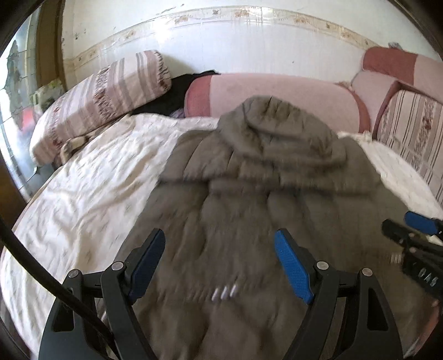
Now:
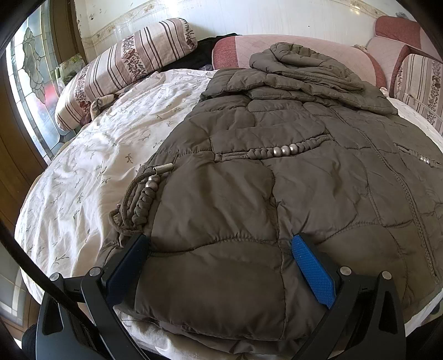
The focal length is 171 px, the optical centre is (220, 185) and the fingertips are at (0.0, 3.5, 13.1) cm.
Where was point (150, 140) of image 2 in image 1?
[108, 233]
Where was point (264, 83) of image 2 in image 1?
[224, 174]
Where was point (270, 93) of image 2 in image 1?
[231, 185]
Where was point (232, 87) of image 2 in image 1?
[188, 177]
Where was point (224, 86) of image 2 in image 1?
[180, 174]
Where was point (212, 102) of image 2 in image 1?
[165, 198]
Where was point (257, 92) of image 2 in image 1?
[215, 183]
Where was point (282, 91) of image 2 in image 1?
[245, 184]
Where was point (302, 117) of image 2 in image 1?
[258, 237]
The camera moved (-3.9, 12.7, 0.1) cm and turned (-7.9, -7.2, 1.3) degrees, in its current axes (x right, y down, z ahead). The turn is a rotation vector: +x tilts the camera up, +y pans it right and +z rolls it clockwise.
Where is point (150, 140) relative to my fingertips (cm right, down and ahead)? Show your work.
In image 1: (108, 233)
Lens distortion: too large to triangulate
Depth ≈ 26.7 cm
Right of the camera ≈ -11.9 cm
Down from the camera ≈ -7.6 cm
Offset = (right, down, depth) - fingertips = (-11.9, -7.6, 26.7) - (0.0, 3.5, 13.1) = (-11.9, -11.1, 13.6) cm
Between the fingers? no
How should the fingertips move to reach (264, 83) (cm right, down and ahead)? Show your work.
In image 1: (224, 174)
Lens distortion: too large to triangulate
Depth ≈ 25.7 cm
Right of the camera ≈ 7.7 cm
Down from the camera ≈ -18.0 cm
Offset = (right, down, depth) - fingertips = (7.7, -18.0, 25.7) - (0.0, 3.5, 13.1) = (7.7, -21.5, 12.6) cm
Between the fingers? no
